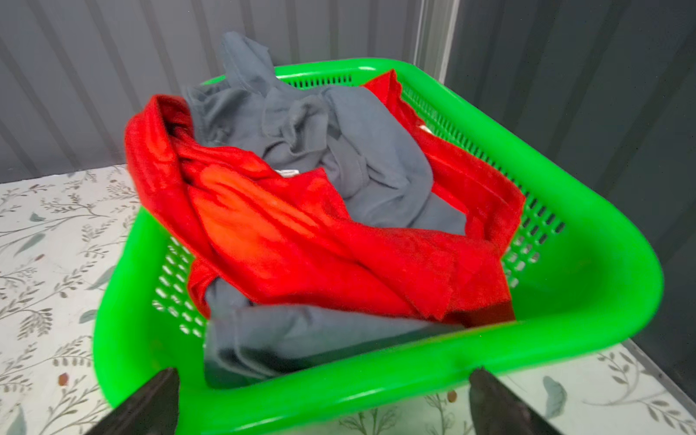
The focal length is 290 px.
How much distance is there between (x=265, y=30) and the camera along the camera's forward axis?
379 millimetres

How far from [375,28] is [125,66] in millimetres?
336

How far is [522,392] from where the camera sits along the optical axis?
19.8 centimetres

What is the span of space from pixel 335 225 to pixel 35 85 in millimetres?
450

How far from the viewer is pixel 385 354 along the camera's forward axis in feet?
0.390

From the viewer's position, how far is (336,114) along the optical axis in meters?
0.281

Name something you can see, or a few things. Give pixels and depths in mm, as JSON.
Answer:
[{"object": "green basket", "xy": [329, 389], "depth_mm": 108}, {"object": "grey-blue t-shirt", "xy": [329, 137], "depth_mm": 263}, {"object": "crumpled red t-shirt", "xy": [306, 235], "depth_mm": 160}]

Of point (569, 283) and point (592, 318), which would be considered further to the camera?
point (569, 283)

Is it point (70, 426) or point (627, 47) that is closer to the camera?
point (70, 426)

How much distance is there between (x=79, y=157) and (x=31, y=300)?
251 mm

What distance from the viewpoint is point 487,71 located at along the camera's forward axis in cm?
37.1

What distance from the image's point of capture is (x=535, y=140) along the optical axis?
325mm

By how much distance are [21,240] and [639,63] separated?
1.892 feet

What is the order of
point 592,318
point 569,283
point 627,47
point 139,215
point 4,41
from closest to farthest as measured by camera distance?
point 592,318
point 139,215
point 569,283
point 627,47
point 4,41

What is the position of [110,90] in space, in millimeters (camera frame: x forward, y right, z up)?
(363, -314, 157)

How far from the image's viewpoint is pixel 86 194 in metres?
0.342

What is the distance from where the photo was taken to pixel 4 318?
222mm

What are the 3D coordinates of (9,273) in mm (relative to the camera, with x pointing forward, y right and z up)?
(254, -325, -50)
